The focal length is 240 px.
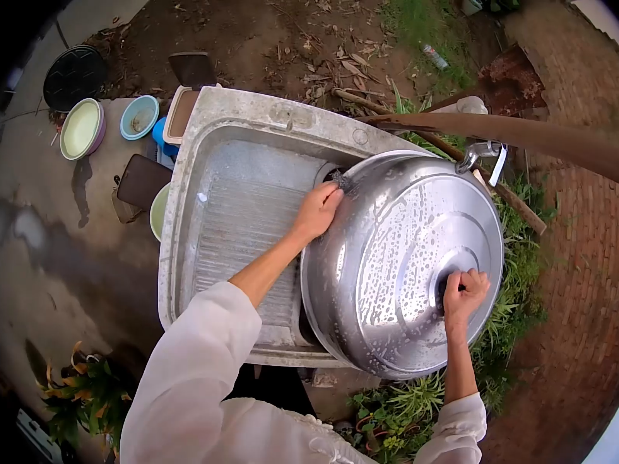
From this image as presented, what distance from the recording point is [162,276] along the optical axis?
40.9 cm

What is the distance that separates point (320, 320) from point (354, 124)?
0.416 metres

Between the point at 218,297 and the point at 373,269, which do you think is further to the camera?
the point at 373,269

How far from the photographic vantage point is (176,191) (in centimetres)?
40.6

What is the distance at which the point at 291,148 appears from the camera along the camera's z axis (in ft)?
1.692

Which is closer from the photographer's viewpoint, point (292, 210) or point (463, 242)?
point (463, 242)

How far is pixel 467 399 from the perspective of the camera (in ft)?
0.855

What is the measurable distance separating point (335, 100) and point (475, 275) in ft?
4.463

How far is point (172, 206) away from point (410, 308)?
18.99 inches

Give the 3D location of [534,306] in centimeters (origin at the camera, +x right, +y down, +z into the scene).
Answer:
(156.5, 50.0, 104.7)

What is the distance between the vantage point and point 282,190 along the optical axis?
1.758ft

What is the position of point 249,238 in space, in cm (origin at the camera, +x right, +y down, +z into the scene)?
(-13.1, 1.2, 50.8)

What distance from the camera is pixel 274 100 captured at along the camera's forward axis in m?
0.431

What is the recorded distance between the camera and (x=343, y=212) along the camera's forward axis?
0.408 meters

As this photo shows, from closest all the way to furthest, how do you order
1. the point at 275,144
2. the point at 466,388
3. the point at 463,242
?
the point at 466,388 < the point at 463,242 < the point at 275,144

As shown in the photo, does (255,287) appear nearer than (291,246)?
Yes

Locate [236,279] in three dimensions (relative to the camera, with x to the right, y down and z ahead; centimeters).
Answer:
(-10.8, 6.7, 33.1)

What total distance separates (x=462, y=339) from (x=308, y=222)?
0.350 meters

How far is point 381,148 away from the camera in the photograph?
0.488m

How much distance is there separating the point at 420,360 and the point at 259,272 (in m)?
0.384

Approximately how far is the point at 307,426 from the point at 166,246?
394mm

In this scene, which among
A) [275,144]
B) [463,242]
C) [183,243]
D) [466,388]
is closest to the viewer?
[466,388]

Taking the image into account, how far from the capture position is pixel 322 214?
1.357 feet
